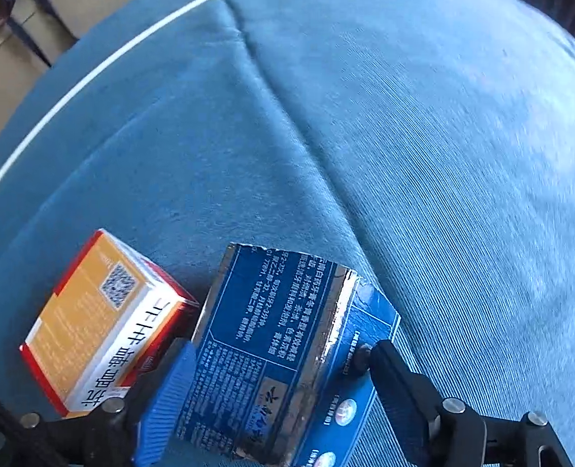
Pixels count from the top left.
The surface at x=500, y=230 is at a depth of 15 cm.
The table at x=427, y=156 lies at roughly 17 cm from the camera.
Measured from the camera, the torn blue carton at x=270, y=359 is 11 cm away.
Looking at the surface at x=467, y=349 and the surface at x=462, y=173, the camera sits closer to the surface at x=467, y=349.
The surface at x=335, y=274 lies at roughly 11 cm from the camera.
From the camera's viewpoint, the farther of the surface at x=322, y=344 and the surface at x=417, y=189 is the surface at x=417, y=189.
